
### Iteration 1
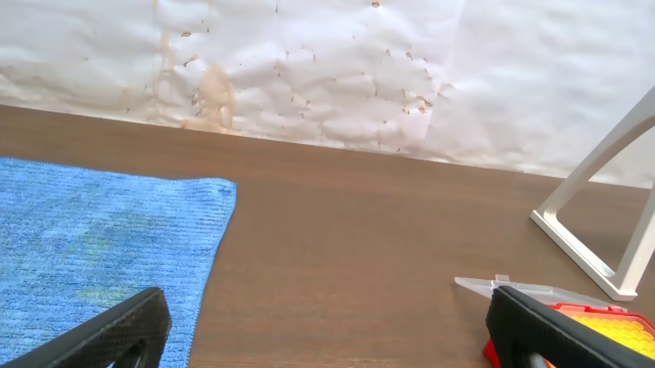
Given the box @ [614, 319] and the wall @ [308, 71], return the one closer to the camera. the box
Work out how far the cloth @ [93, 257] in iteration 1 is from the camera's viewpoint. approximately 30.9 cm
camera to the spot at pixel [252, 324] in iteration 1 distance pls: approximately 27.9 cm

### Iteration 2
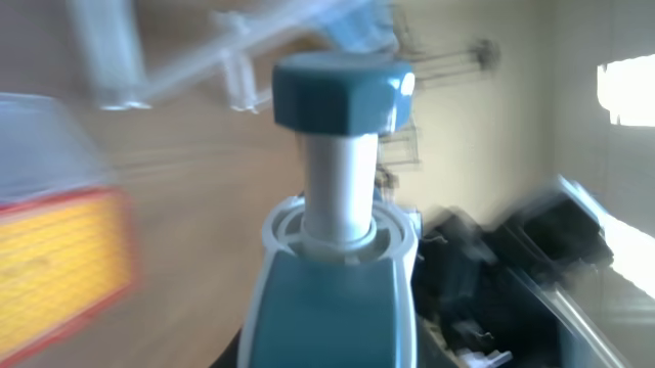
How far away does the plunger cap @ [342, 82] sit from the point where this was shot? approximately 5.9 cm
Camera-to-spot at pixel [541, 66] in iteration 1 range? approximately 59.5 cm
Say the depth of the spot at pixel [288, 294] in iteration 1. approximately 31.5 cm
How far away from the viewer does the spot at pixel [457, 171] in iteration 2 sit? approximately 325.9 cm
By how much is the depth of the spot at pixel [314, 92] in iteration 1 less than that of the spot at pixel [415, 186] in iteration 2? 269.2 cm
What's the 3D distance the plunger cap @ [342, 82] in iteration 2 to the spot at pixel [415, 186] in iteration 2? approximately 335.3 cm
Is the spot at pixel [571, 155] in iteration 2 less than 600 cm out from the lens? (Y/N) Y
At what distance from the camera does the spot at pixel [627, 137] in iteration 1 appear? approximately 39.3 cm
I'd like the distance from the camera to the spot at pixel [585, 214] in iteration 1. approximately 56.4 cm
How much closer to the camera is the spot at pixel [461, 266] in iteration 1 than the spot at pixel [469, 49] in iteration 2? 264.8 cm
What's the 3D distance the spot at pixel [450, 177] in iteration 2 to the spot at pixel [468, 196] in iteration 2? approximately 29.2 cm
